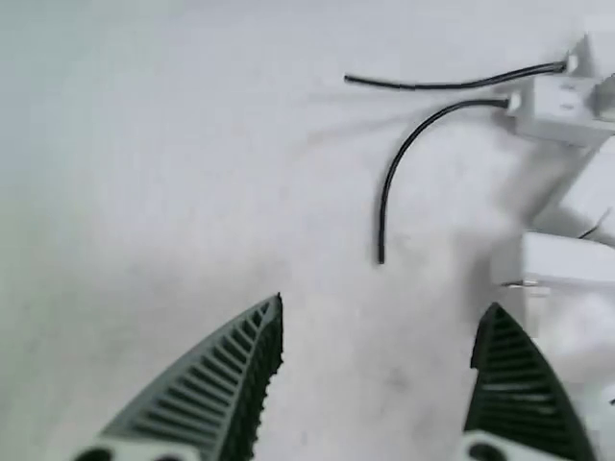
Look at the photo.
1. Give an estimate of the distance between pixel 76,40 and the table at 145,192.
11.5 centimetres.
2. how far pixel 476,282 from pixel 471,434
15.1 centimetres.
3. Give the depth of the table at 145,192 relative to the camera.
23.3 centimetres.
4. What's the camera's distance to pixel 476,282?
21.6 centimetres.
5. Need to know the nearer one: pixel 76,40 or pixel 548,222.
Pixel 548,222.
